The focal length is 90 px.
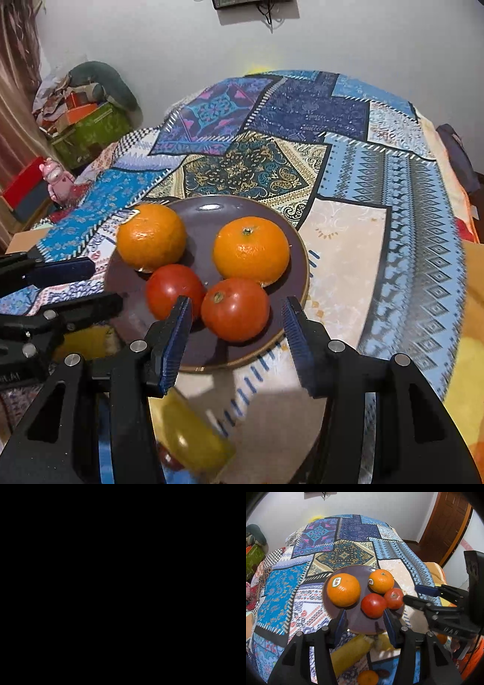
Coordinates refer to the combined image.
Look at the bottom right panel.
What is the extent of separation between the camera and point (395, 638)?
6.8cm

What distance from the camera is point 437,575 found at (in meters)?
0.26

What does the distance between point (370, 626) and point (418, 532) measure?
2.37 metres

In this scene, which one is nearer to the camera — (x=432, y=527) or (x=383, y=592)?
(x=383, y=592)

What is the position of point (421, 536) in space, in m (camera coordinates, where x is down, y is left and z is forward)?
(-1.235, -1.340, 1.636)

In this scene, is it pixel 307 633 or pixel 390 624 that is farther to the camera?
pixel 307 633

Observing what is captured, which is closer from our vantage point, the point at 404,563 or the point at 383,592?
the point at 383,592

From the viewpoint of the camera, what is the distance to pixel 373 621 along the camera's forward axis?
0.18 m

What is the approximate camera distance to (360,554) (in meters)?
0.30

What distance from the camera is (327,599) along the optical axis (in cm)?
17.6

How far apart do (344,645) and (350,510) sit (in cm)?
139.7

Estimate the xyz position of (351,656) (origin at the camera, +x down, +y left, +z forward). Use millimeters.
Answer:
(107, 22, 110)

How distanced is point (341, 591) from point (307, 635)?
0.10 meters

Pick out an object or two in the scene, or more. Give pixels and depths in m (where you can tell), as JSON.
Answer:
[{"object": "yellow fruit", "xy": [350, 652], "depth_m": 0.115}, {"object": "dark brown plate", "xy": [359, 625], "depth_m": 0.162}, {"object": "wooden door", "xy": [451, 522]}]

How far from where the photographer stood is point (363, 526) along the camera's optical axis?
0.41 meters

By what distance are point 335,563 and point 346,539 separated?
0.453 feet

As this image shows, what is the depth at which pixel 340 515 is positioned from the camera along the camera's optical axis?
17.03 inches

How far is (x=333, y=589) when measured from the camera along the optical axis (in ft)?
0.50
